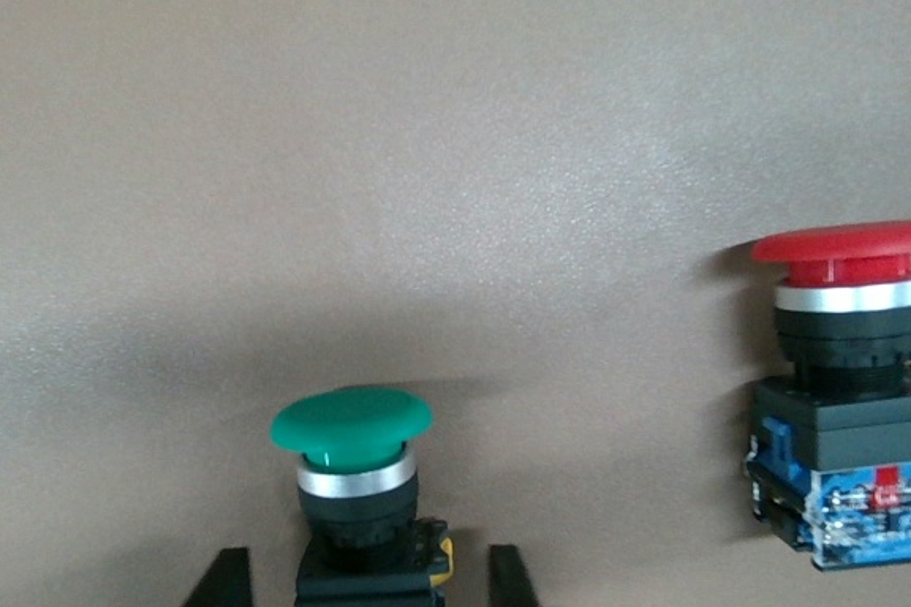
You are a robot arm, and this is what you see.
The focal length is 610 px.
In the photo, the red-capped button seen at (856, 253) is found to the right of the gripper.
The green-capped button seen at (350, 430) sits 5.0 centimeters from the gripper's fingertips.
